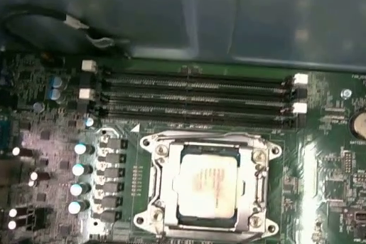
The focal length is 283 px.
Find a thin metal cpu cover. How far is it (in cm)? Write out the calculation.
Position in the image: (173, 147)
Edge pixels: (205, 240), (210, 132)
Span in pixels = sqrt((210 - 205)^2 + (240 - 132)^2) = 108 px
Actual span: about 7.6 cm
Depth = focal length * actual span / span in pixels = 283 * 7.6 / 108 = 19.9 cm
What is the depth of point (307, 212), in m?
0.204
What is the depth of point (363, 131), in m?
0.203
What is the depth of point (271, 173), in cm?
20.5
